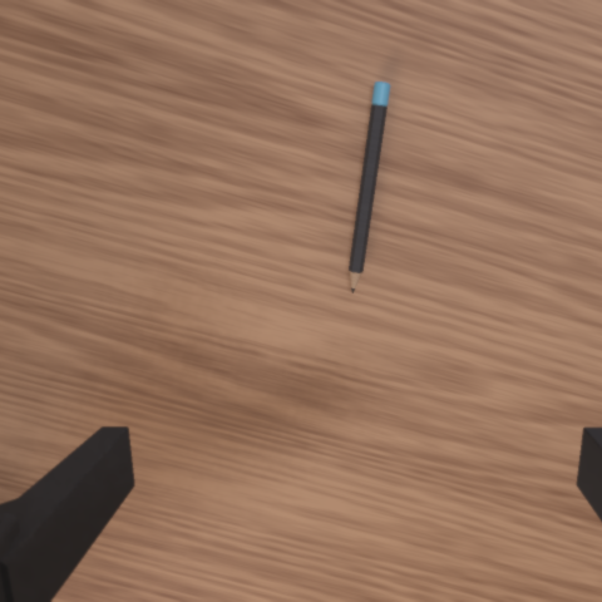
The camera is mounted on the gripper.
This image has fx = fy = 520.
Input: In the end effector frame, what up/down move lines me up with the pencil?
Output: 5.2 centimetres up
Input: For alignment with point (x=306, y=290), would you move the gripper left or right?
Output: Left
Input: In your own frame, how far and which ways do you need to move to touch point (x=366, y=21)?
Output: 0.6 centimetres right, then 15.2 centimetres up, then 27.6 centimetres forward
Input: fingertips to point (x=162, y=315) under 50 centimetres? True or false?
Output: True
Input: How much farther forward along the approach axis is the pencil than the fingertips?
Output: Approx. 26.8 centimetres
